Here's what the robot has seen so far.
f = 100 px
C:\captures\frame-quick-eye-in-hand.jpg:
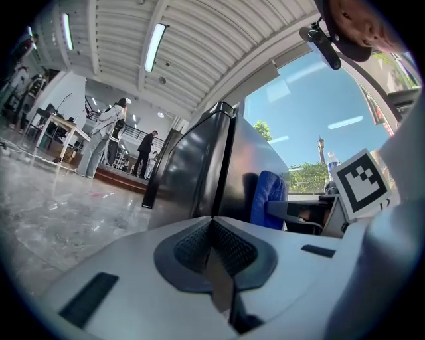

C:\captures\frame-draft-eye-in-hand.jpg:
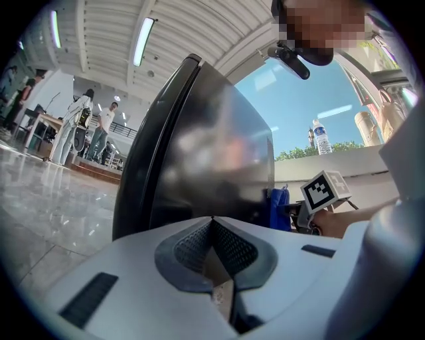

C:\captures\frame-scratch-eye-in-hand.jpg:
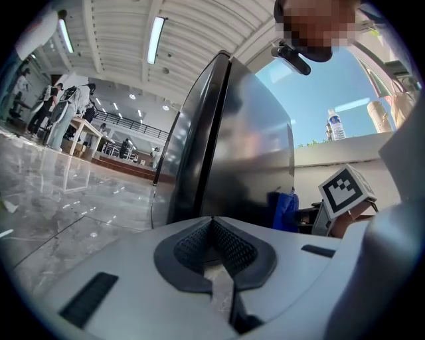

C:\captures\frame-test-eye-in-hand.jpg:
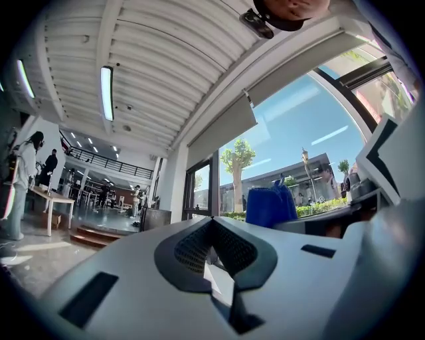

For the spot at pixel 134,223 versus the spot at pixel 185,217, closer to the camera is the spot at pixel 185,217.
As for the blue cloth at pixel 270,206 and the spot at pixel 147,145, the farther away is the spot at pixel 147,145.
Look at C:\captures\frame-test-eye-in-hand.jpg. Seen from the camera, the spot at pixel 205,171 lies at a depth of 1901 mm.
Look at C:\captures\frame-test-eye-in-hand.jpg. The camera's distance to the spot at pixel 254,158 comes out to 1267 mm.
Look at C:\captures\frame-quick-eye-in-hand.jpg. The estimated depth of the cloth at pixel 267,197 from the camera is 174 mm.
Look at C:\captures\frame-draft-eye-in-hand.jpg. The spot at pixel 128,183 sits 83 mm from the camera.
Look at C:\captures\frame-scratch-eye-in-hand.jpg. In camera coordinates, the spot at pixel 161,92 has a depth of 2703 mm.
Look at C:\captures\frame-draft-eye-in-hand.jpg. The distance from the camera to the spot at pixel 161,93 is 113 mm.
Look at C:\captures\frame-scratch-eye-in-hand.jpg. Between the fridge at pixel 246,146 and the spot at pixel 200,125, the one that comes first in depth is the spot at pixel 200,125.
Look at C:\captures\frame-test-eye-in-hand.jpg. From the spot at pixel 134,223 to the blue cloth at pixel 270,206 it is 4309 mm.
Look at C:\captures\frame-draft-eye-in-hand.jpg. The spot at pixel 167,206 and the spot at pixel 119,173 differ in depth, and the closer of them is the spot at pixel 167,206.
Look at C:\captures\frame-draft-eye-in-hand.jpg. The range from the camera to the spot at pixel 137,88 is 2260 mm.
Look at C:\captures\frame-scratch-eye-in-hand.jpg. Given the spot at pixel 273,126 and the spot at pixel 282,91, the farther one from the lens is the spot at pixel 282,91.
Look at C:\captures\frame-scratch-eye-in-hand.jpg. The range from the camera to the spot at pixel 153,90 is 2574 mm.
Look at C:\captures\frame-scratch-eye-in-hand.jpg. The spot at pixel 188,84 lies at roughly 2559 mm from the camera.
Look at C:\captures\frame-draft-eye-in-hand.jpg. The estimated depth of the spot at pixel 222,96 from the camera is 189 mm.
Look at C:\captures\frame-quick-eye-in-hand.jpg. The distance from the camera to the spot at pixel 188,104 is 3040 mm.
